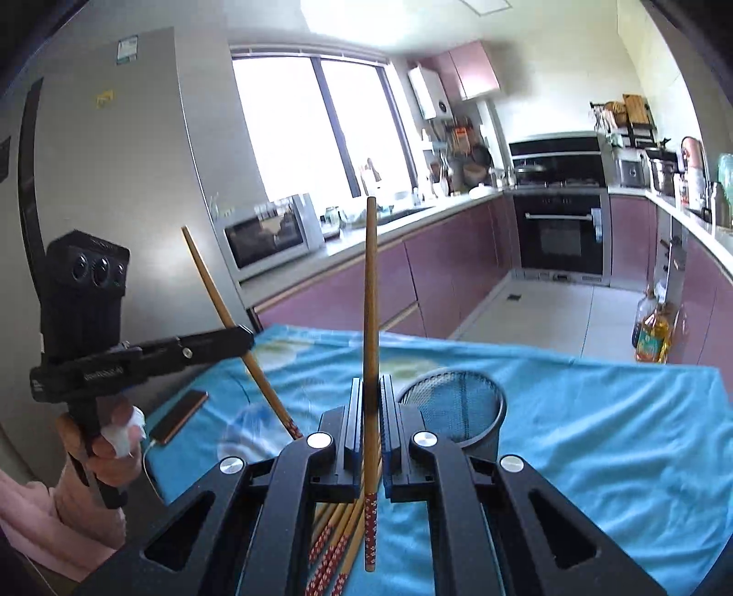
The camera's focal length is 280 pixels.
Query: Estimate how far from the lens point (443, 294) is. Report lengths in m. Digits only.
Result: 1.49
Query: Which one is less deep in the scene, the phone at (179, 414) or point (542, 420)?
Result: point (542, 420)
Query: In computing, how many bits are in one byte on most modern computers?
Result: Eight bits
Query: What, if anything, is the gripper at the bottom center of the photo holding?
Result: It is holding a wooden chopstick with a red patterned end.
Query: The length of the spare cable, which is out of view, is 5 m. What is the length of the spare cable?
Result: 5 m
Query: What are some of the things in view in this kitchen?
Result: In view are a fridge, a microwave, an oven, a window, pinkish-purple cabinets, a phone, chopsticks and a table with a blue cloth.
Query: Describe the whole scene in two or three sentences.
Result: This is a bright kitchen with pinkish-purple cabinets, a built-in oven and a large window above the counter. In the foreground, a table covered with a blue cloth is being used for a task with chopsticks and a mesh container. A person's hand on the left is holding another black gripper device.
Query: Judging from the image, how far is point (424, 160) from the phone at (179, 414) (m)? Digits only.
Result: 2.38
Query: What depth would a depth sensor at the camera report for point (566, 175) (m)? Digits only.
Result: 1.71
